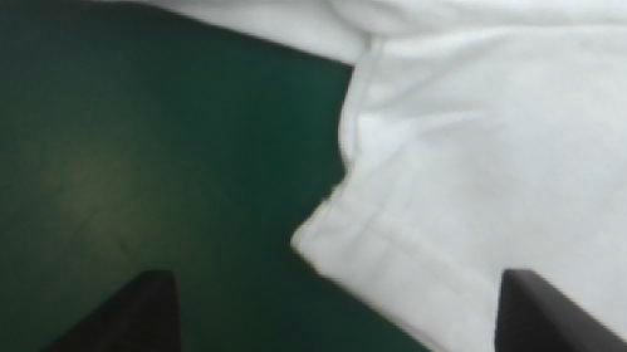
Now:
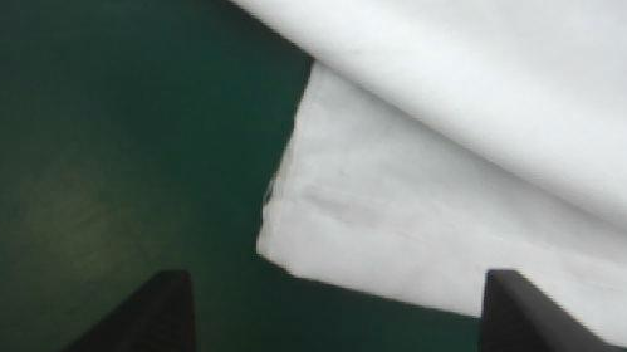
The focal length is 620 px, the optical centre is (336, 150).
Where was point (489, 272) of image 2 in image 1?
on the gripper
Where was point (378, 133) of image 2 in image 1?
out of view
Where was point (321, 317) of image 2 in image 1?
out of view
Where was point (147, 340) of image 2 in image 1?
on the gripper
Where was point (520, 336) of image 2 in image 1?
on the gripper
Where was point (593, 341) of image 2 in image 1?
on the gripper
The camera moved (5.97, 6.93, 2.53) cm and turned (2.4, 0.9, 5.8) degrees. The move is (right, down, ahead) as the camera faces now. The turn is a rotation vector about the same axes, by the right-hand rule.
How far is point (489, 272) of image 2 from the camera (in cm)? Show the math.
Same point in image 1: it moves with the camera, so can't triangulate
Estimated depth ≈ 11.5 cm
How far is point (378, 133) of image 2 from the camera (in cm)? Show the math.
Same point in image 1: out of view, so can't triangulate
Estimated depth ≈ 15.5 cm
